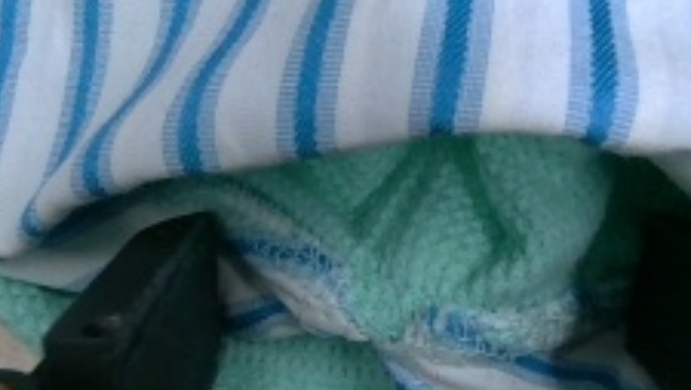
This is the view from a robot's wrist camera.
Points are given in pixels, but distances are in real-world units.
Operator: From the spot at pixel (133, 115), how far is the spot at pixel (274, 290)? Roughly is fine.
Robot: About 3 cm.
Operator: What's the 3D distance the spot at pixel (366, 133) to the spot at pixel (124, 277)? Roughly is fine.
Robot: About 3 cm.
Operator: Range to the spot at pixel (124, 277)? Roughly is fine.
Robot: About 7 cm.
